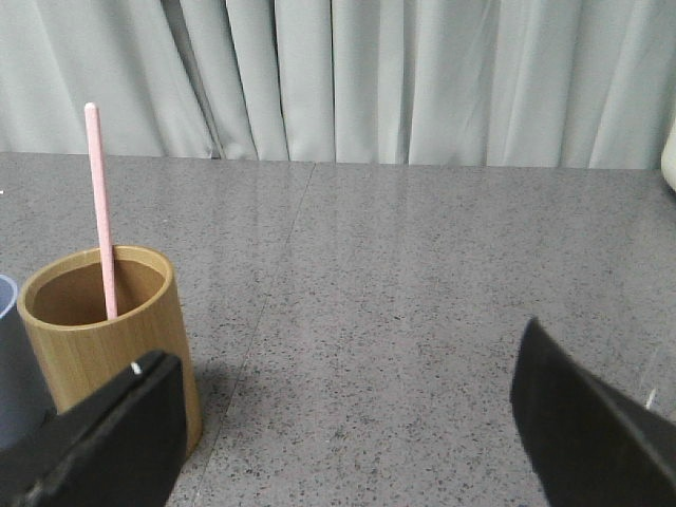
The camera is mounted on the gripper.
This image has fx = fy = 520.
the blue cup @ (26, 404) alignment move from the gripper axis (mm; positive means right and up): -207, -150
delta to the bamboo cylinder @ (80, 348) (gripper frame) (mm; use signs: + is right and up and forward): -134, -75, +134
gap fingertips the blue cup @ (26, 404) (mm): 317
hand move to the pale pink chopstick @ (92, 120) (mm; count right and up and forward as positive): -152, +28, +225
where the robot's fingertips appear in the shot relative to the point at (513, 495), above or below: above
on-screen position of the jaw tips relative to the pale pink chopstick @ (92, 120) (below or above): below
